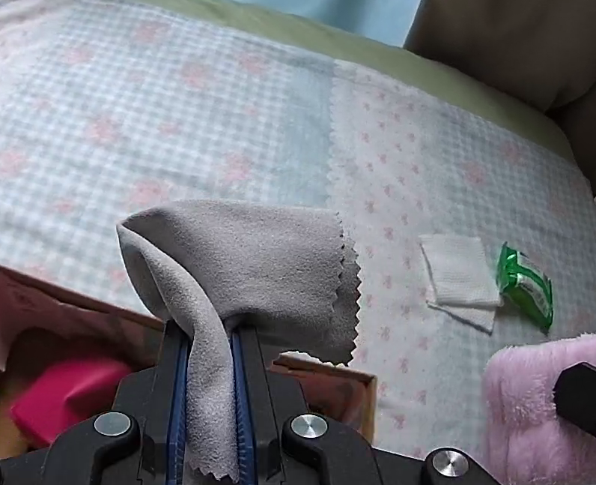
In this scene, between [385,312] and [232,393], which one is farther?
[385,312]

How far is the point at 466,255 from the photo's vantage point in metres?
0.565

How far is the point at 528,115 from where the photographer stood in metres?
0.818

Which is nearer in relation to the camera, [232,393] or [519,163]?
[232,393]

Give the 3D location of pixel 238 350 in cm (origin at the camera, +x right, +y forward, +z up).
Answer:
(-1.4, 10.9, -2.6)

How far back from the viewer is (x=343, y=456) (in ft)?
0.244

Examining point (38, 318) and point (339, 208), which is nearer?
point (38, 318)

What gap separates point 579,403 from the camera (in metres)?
0.123

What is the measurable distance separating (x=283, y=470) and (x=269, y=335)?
54 mm

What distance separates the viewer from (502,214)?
628 millimetres

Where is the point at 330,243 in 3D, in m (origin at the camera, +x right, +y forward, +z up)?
(0.010, 0.136, 0.000)

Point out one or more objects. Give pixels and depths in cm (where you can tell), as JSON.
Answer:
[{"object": "grey microfibre cloth", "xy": [248, 271], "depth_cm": 12.5}, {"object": "lilac towel", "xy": [525, 411]}]

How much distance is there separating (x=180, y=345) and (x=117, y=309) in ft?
0.758

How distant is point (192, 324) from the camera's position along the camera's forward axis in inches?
4.28

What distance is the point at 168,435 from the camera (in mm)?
76

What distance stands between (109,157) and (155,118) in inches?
3.28

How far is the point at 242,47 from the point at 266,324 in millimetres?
613

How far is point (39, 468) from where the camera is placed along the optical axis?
6.6 centimetres
